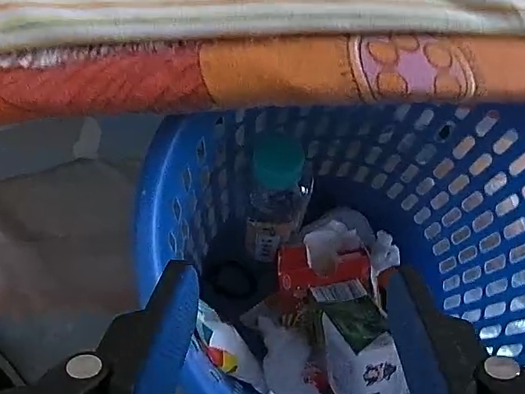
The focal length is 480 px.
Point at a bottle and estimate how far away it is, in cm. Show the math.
Pixel: (280, 193)
Edge pixels: (249, 196), (308, 201)
Size in pixels = √((308 - 249)² + (201 - 196)²) = 59 px
Actual size ≈ 3.9 cm
Depth = focal length · actual size / size in pixels = 480 · 3.9 / 59 = 31.7 cm
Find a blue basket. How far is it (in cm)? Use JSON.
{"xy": [489, 200], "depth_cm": 32.7}
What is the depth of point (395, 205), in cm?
42.5
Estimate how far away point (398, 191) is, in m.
0.408
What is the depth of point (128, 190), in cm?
45.4
